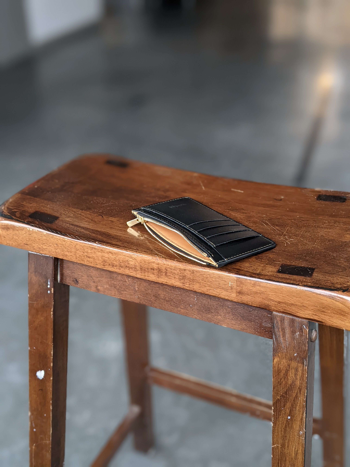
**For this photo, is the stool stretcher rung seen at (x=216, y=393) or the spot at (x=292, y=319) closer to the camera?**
the spot at (x=292, y=319)

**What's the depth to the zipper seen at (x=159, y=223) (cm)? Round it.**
73 centimetres

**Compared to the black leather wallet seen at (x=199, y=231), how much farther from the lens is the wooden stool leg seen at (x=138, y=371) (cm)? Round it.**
47 centimetres

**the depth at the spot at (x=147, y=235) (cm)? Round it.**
75 centimetres

